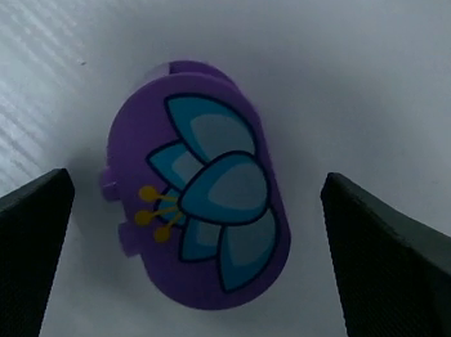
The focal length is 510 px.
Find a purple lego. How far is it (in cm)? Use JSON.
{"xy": [188, 171], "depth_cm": 12.1}
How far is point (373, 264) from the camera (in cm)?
10.9
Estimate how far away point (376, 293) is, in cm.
10.6
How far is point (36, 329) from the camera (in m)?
0.128
